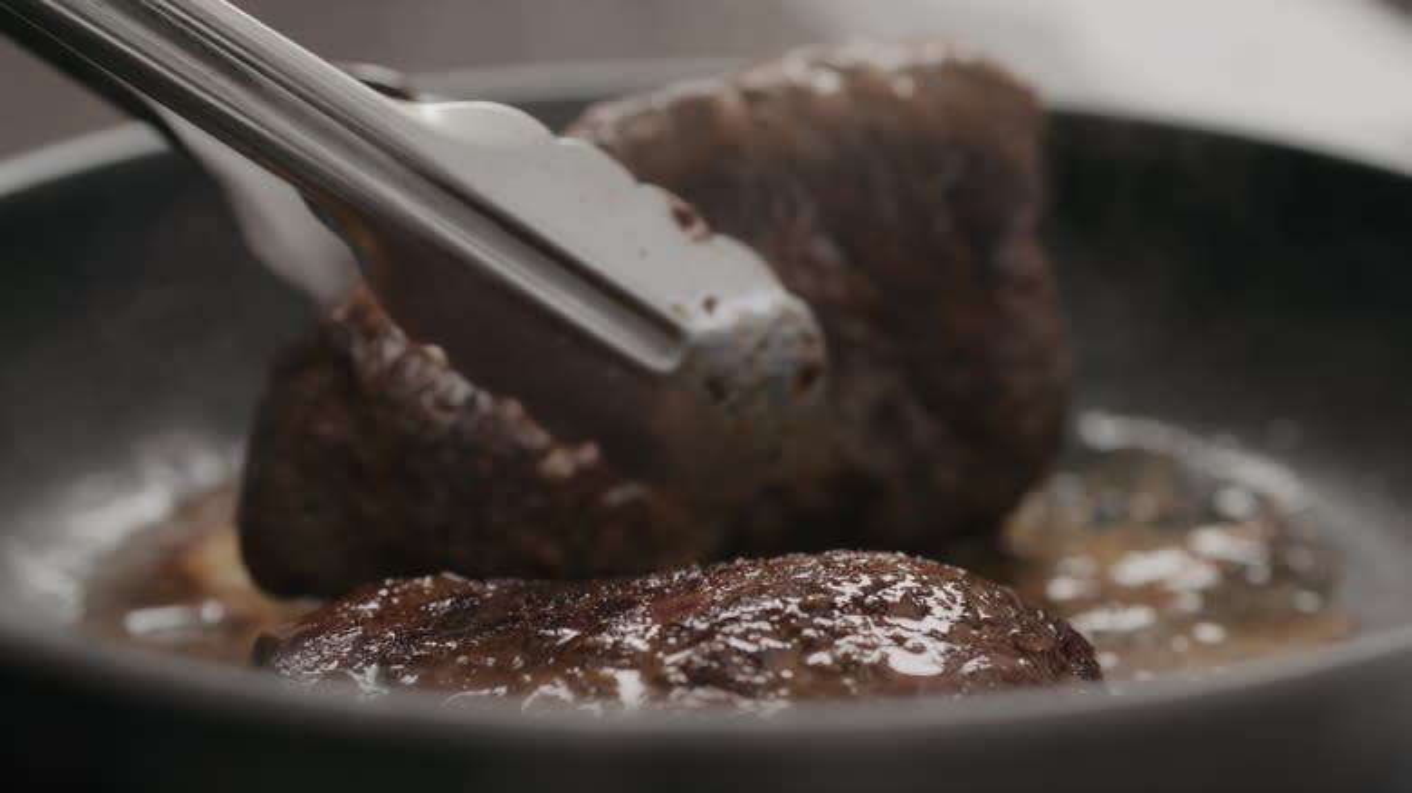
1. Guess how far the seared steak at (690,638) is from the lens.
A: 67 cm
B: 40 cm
B
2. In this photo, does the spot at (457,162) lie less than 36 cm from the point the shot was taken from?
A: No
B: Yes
A
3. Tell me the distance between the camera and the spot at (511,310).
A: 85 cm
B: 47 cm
B
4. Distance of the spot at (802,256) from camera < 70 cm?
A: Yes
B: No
A
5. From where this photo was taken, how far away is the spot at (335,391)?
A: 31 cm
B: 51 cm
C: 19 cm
B
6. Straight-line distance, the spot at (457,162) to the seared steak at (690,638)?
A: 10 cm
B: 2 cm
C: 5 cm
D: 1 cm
A
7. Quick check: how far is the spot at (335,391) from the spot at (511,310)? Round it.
5 cm
